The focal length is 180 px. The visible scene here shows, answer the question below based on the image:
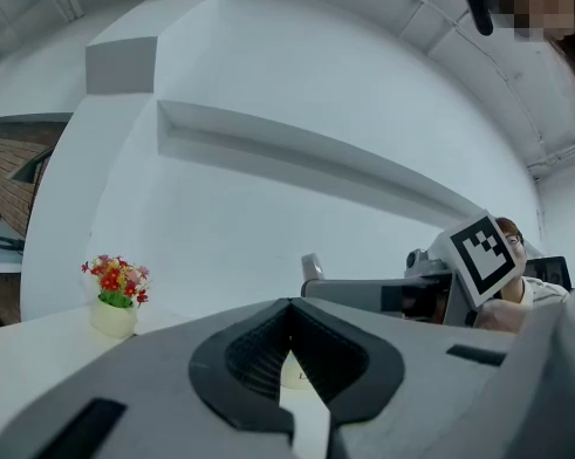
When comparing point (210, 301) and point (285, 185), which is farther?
point (285, 185)

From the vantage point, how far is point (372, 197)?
30.14 inches

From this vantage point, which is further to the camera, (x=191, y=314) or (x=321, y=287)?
(x=191, y=314)

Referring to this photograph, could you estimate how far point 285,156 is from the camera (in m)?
0.698

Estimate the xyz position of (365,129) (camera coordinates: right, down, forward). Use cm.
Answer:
(31.8, -39.7, 61.1)

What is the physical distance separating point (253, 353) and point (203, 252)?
582 mm

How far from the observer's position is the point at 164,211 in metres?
0.571

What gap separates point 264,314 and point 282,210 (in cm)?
58.9

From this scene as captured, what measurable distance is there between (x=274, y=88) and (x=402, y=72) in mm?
973

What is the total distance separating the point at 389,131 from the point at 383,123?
0.045 m

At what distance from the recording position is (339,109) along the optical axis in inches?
23.49

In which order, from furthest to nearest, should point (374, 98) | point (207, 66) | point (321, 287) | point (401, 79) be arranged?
point (401, 79)
point (374, 98)
point (207, 66)
point (321, 287)

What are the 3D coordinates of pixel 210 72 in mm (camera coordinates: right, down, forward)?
(-306, -614, 508)

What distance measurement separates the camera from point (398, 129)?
657mm

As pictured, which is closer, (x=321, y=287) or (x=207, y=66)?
(x=321, y=287)

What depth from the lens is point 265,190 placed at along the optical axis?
0.662m

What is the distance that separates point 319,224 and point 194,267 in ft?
1.594

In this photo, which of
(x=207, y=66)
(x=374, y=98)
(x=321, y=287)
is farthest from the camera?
(x=374, y=98)

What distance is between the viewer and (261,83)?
0.544 metres

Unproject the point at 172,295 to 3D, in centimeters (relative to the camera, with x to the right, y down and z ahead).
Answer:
(-39.7, 23.7, 54.1)

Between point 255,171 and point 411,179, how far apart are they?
71.8cm

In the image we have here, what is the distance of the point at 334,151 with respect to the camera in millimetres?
652

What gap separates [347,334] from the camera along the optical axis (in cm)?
7.0
